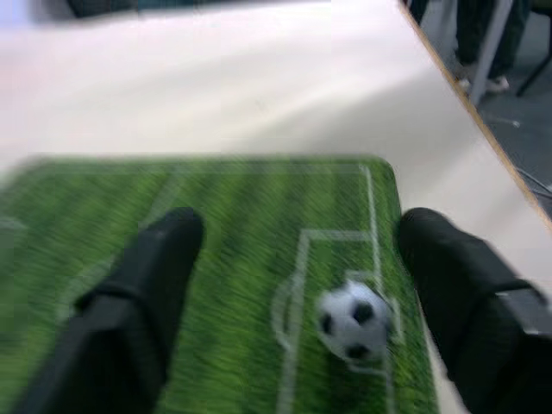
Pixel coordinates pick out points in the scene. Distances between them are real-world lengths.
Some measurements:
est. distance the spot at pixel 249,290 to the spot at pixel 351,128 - 5.4 inches
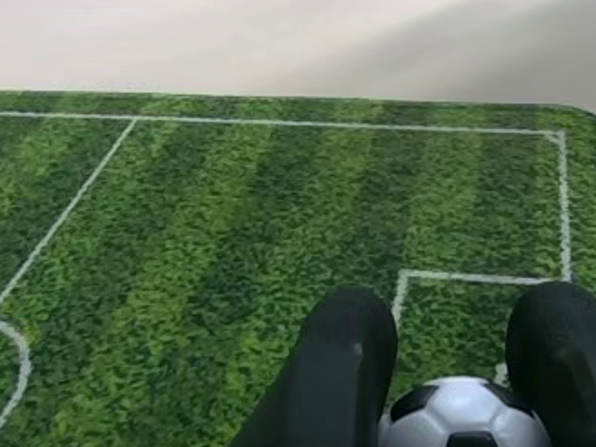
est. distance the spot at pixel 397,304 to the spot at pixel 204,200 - 2.3 inches
